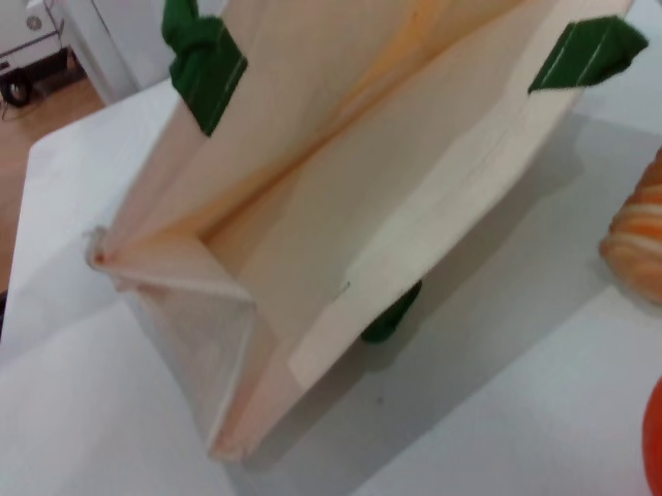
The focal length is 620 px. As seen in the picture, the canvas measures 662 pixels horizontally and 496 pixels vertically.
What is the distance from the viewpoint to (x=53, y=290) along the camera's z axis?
46.0 cm

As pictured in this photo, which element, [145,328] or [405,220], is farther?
[145,328]

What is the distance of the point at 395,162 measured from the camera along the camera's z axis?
321 mm

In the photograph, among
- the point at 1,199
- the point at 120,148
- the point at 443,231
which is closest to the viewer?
the point at 443,231

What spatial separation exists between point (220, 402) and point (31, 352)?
0.683 ft

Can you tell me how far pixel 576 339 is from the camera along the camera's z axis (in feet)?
0.922

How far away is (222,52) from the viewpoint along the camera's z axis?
242 millimetres

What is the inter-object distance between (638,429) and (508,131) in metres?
0.130

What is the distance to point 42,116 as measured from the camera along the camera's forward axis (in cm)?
273.0

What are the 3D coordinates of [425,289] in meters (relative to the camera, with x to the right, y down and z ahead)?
(0.047, 0.022, 0.337)

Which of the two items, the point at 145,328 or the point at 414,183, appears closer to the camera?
the point at 414,183

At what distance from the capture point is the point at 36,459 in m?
0.334

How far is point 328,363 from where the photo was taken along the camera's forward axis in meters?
0.246

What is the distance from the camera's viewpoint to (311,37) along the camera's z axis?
0.978 feet

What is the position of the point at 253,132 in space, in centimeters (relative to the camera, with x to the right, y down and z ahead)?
(-4.2, -5.8, 31.0)

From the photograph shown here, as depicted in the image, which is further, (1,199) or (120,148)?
(1,199)

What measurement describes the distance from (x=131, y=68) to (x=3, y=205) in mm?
1675

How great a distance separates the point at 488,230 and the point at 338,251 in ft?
0.342

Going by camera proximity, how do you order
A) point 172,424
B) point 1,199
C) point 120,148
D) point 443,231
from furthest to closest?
point 1,199
point 120,148
point 172,424
point 443,231

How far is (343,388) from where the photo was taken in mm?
303

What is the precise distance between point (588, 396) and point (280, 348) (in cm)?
12.9

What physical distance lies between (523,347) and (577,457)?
5.8 cm

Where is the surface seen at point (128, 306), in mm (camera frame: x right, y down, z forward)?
(-138, 38, 416)
